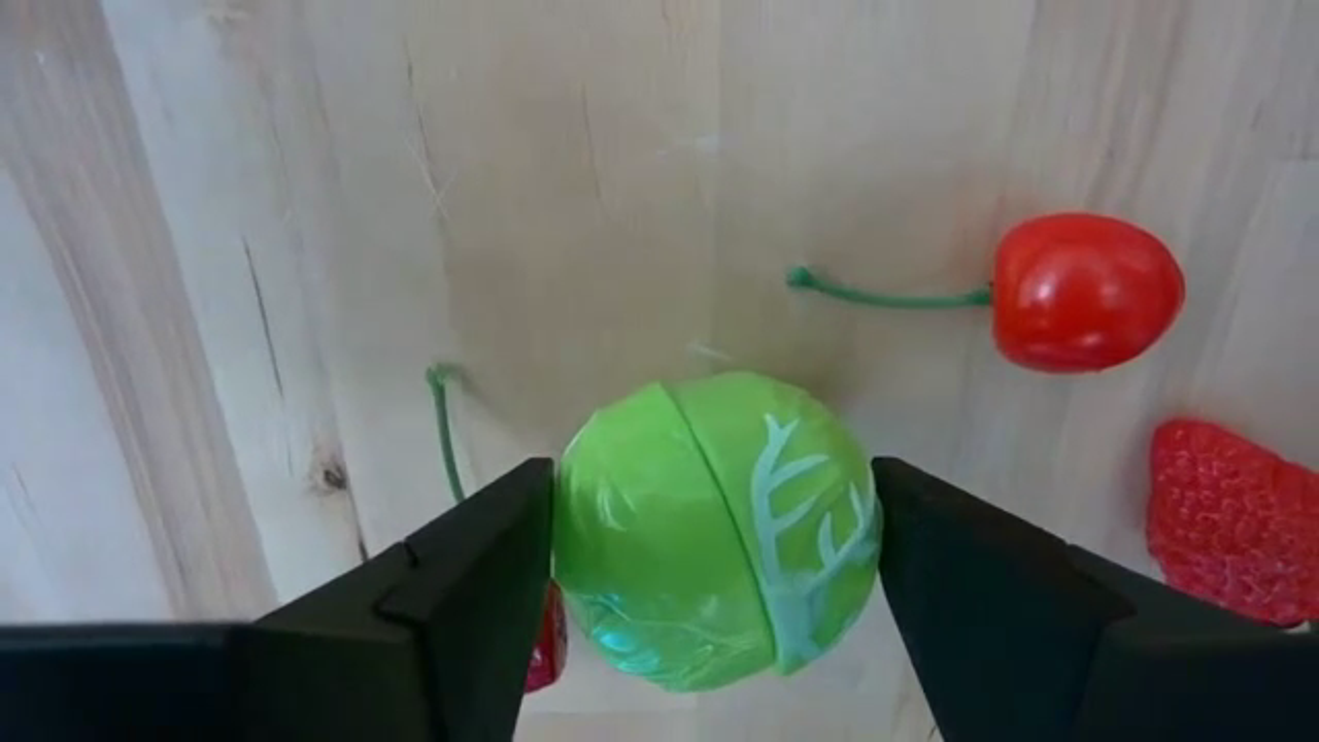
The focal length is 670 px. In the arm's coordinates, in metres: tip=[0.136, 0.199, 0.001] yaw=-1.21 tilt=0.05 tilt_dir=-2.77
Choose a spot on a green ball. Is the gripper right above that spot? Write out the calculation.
Green ball: at (718, 524)
Where the gripper would land: (726, 493)
Offset right in the image ≈ -0.003 m
Offset up in the image ≈ 0.007 m (measured in the arm's xy plane; from this camera angle, the point appears below the landing spot)
Image right, in the arm's axes = (cos(yaw), sin(yaw)) = (cos(-1.21), sin(-1.21)) = (0.353, -0.936)
Image up, in the arm's axes = (-sin(yaw), cos(yaw)) = (0.936, 0.353)
Move = offset right × image right + offset up × image up = -0.003 × (0.353, -0.936) + 0.007 × (0.936, 0.353) = (0.005, 0.005) m
Target = tip + move = (0.136, 0.199) + (0.005, 0.005) = (0.141, 0.204) m
Distance to move = √(0.005² + 0.005²) = 0.007 m
Lined up (within 0.02 m)? 0.007 < 0.02, so yes
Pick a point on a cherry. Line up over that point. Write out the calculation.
Cherry: at (1089, 289)
Where the gripper would land: (726, 493)
Offset right in the image ≈ 0.049 m
Offset up in the image ≈ 0.035 m
Image right, in the arm's axes = (cos(yaw), sin(yaw)) = (cos(-1.21), sin(-1.21)) = (0.353, -0.936)
Image up, in the arm's axes = (-sin(yaw), cos(yaw)) = (0.936, 0.353)
Move = offset right × image right + offset up × image up = 0.049 × (0.353, -0.936) + 0.035 × (0.936, 0.353) = (0.050, -0.034) m
Target = tip + move = (0.136, 0.199) + (0.050, -0.034) = (0.186, 0.165) m
Distance to move = √(0.050² + (-0.034)²) = 0.060 m
Lined up before moving (within 0.02 m)? 0.060 ≥ 0.02, so no
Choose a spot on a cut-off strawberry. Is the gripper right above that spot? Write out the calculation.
Cut-off strawberry: at (1237, 514)
Where the gripper would land: (726, 493)
Offset right in the image ≈ 0.084 m
Offset up in the image ≈ -0.004 m
Image right, in the arm's axes = (cos(yaw), sin(yaw)) = (cos(-1.21), sin(-1.21)) = (0.353, -0.936)
Image up, in the arm's axes = (-sin(yaw), cos(yaw)) = (0.936, 0.353)
Move = offset right × image right + offset up × image up = 0.084 × (0.353, -0.936) + (-0.004) × (0.936, 0.353) = (0.026, -0.080) m
Target = tip + move = (0.136, 0.199) + (0.026, -0.080) = (0.162, 0.119) m
Distance to move = √(0.026² + (-0.080)²) = 0.084 m
Lined up (within 0.02 m)? 0.084 ≥ 0.02, so no
